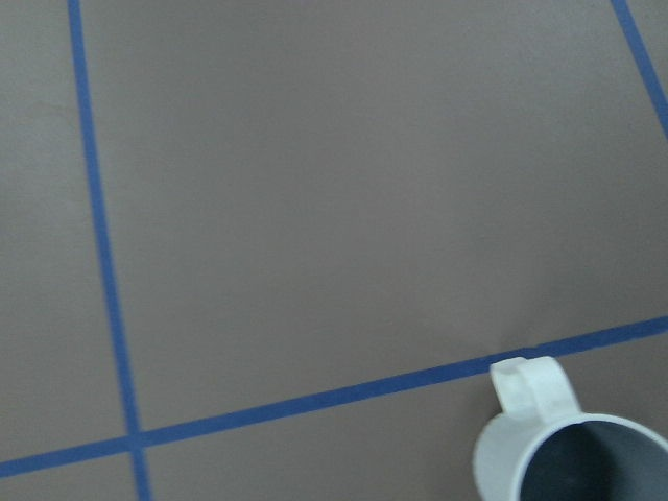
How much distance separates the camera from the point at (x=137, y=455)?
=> It's roughly 31.6 cm from the lens.
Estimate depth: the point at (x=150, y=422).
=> Maybe 32.0 cm.
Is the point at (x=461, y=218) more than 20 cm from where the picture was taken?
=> Yes
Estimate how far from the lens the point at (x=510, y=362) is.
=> It's 30.0 cm away.
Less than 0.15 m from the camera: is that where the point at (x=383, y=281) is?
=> No
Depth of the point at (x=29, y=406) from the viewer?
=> About 32.9 cm from the camera.
